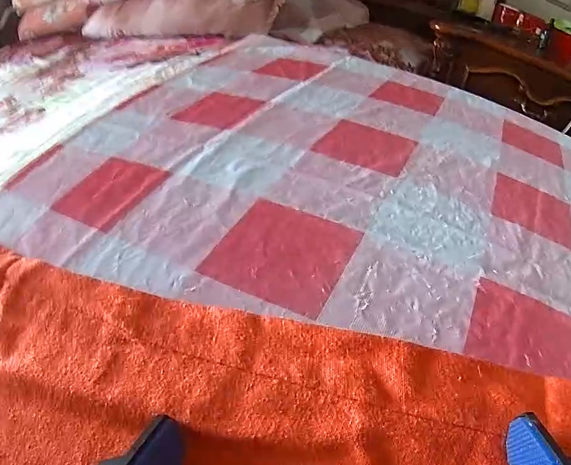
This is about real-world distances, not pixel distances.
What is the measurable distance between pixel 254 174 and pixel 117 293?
100mm

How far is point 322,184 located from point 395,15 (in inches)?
45.46

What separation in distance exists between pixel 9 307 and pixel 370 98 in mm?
280

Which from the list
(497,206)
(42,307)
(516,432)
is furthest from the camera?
(497,206)

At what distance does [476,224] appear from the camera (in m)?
0.19

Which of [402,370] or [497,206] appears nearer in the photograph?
[402,370]

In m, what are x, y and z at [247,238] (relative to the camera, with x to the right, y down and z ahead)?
(-0.017, 0.002, 0.175)

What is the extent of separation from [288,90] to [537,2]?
114.9 centimetres

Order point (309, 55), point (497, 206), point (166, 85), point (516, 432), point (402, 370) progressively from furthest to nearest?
point (309, 55), point (166, 85), point (497, 206), point (402, 370), point (516, 432)

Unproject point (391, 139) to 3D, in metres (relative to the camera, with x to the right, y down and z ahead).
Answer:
(0.067, -0.063, 0.249)

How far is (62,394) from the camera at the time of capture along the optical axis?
0.11 meters

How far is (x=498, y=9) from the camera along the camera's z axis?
33.71 inches

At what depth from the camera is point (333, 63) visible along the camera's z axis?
0.36 m

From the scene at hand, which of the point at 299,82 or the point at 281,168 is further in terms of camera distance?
the point at 299,82

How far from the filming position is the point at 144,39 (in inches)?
37.18

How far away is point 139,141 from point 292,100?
0.379 ft

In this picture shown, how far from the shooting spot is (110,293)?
14.1 centimetres

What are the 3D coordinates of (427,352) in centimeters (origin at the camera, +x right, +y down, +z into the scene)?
(4.5, 3.7, 11.5)

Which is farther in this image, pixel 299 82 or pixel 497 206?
pixel 299 82

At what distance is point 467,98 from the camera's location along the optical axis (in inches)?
12.85

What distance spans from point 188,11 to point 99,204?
0.85 meters

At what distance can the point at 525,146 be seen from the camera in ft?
0.87

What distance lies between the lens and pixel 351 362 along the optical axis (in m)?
0.12
